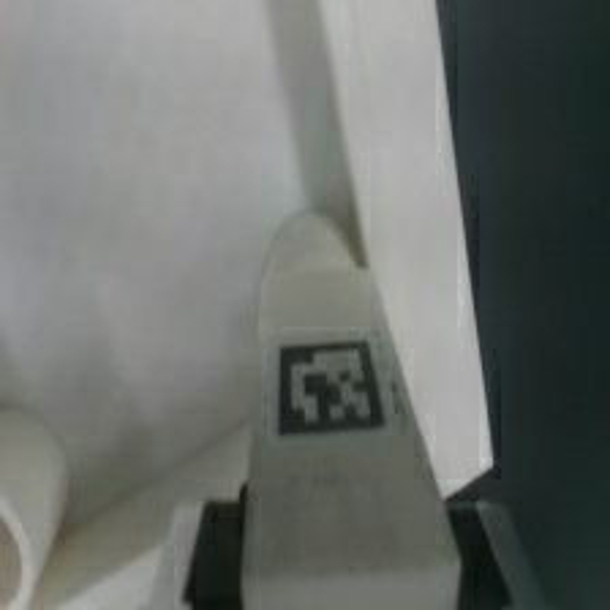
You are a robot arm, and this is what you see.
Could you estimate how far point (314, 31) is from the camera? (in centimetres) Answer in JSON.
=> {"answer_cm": 13}
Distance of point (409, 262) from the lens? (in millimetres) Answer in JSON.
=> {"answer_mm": 125}
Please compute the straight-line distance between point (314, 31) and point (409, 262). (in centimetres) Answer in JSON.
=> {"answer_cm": 5}
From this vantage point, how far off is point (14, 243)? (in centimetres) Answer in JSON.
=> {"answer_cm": 14}
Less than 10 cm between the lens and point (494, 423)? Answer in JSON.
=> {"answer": false}
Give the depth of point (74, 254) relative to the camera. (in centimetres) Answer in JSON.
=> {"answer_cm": 14}
